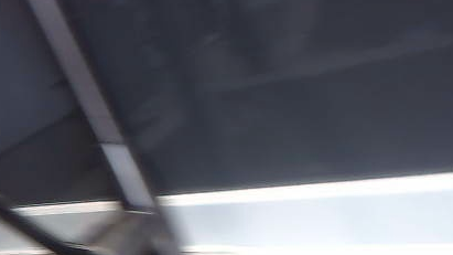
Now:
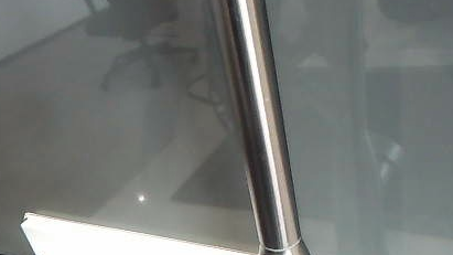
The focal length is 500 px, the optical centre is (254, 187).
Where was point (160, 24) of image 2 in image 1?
[28, 15]
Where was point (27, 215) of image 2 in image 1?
out of view
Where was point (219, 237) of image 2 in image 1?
[110, 189]
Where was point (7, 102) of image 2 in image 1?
out of view
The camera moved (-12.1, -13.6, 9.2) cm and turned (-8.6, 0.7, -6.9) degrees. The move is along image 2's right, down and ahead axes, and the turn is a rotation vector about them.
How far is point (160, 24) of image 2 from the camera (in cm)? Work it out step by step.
Same point in image 1: (28, 15)
Lens distortion: small
Without the rotation = (28, 15) rotated by (8.6, -0.7, 6.9) degrees = (33, -105)
Shift in y = -105 - 24 = -129 px
Pixels from centre = -105 - 187 = -292 px
Depth = (focal length · move down - pixels from centre · move ahead) / shift = (500 · (-13.6) - (-292) · 9.2) / (-129) = (-6800 - (-2686.4)) / (-129) = -4113.6 / (-129) = 31.9 cm
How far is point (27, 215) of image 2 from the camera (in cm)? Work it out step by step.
Same point in image 1: out of view, so can't triangulate
Estimated depth ≈ 52.4 cm
